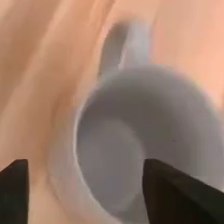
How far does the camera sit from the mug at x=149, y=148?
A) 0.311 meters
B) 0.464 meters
A) 0.311 meters
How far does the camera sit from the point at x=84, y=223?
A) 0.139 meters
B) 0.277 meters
B) 0.277 meters
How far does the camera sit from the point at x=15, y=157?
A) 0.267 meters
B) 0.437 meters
A) 0.267 meters
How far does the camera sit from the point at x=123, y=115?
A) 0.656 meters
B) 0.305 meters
B) 0.305 meters
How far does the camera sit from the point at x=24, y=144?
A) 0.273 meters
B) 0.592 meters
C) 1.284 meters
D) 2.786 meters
A) 0.273 meters
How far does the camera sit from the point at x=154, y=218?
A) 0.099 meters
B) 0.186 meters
A) 0.099 meters
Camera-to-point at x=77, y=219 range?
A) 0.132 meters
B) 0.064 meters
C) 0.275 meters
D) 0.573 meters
C) 0.275 meters
